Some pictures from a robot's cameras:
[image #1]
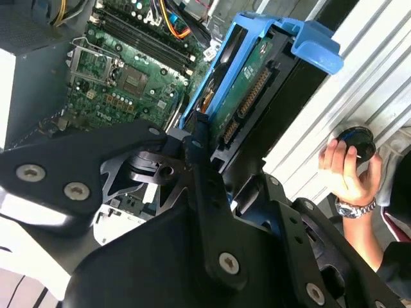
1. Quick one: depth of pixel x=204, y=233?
6.8 centimetres
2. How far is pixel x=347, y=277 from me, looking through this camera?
8.9 centimetres
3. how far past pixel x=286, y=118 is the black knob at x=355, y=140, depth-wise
30.5 centimetres
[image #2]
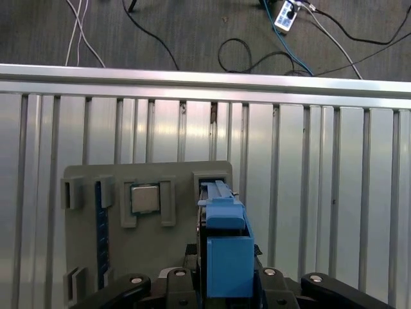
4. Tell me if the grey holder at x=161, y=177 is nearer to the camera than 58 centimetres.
Yes
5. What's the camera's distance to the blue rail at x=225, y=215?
11.9 centimetres
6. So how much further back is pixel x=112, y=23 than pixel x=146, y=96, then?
85.0 centimetres
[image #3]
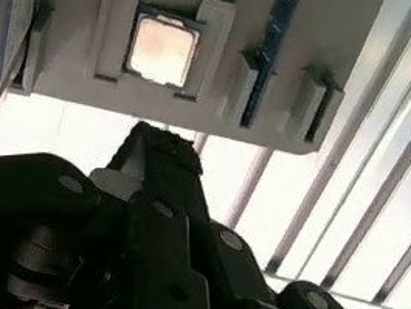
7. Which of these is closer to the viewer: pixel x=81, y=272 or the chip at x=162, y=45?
Pixel x=81, y=272
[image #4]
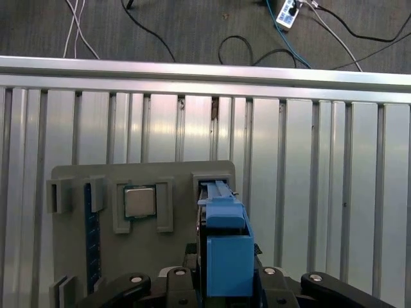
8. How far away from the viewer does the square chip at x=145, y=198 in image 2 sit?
30.2 centimetres
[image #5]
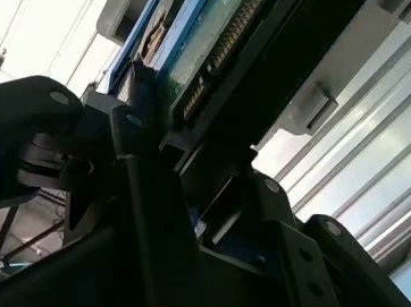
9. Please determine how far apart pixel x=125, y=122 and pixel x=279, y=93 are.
4.0 centimetres
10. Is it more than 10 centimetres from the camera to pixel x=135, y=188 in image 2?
Yes
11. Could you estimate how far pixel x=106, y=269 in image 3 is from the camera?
10.7 centimetres
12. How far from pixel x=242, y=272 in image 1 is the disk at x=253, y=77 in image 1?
8.3 centimetres
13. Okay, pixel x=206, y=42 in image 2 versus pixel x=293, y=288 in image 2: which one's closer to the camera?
Pixel x=293, y=288 in image 2
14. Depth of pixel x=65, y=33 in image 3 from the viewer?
31.5 centimetres
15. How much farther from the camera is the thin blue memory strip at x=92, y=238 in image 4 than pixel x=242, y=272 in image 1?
20.4 centimetres
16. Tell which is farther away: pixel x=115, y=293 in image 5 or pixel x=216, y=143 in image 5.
Pixel x=216, y=143 in image 5
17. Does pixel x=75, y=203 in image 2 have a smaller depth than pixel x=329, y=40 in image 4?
Yes
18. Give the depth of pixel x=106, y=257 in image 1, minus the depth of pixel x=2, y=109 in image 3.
-28.5 centimetres
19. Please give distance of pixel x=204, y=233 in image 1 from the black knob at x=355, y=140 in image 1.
43.3 centimetres
